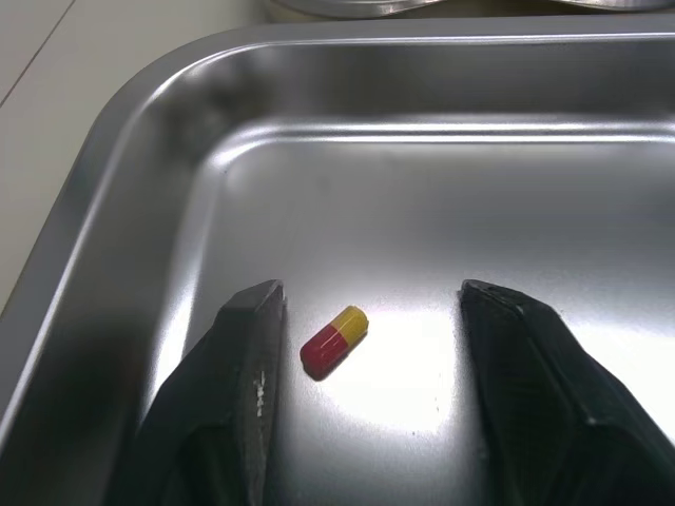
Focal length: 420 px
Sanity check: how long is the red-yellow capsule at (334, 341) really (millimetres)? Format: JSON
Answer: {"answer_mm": 19}
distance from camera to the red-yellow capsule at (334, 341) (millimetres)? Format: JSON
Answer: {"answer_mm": 94}
